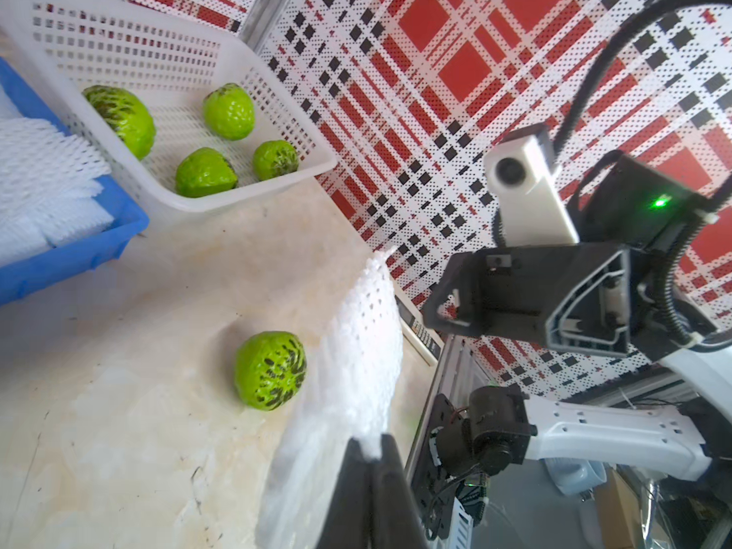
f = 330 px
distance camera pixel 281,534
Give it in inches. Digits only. 4.2
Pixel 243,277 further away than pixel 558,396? No
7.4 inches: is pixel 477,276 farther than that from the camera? Yes
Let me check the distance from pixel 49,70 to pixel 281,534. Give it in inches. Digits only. 14.6
